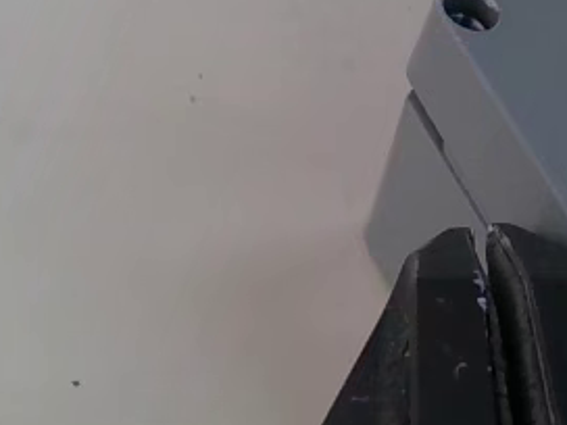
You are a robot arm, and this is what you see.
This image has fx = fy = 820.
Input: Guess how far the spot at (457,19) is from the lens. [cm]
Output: About 10.5 cm.
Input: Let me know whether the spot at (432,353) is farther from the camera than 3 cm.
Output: Yes.
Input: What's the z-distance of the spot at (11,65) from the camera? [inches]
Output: About 6.3 in.
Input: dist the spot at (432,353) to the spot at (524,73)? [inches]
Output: About 1.7 in.
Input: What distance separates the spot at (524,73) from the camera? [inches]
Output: About 3.9 in.
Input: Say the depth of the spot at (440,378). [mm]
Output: About 68 mm.
